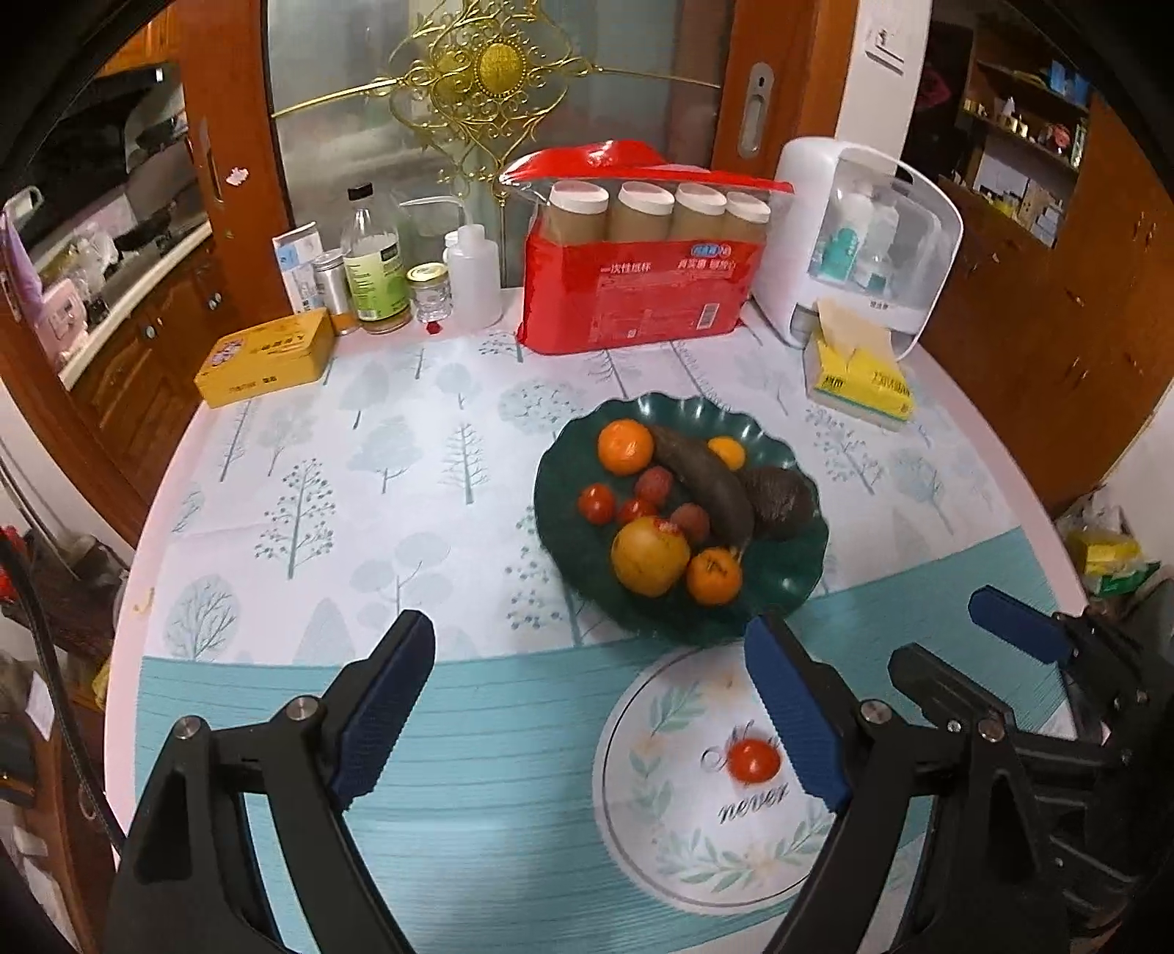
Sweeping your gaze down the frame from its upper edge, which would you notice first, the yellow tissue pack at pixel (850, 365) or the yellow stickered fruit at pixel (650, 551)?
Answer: the yellow tissue pack
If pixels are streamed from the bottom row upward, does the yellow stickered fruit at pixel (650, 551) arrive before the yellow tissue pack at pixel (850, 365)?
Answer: yes
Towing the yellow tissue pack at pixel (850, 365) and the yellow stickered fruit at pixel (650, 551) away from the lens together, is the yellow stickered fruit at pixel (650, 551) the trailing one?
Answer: yes
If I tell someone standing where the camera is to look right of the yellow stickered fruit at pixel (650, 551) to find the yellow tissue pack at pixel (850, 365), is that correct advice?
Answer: yes
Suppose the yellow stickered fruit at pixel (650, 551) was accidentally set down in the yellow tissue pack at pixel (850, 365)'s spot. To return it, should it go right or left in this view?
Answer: left
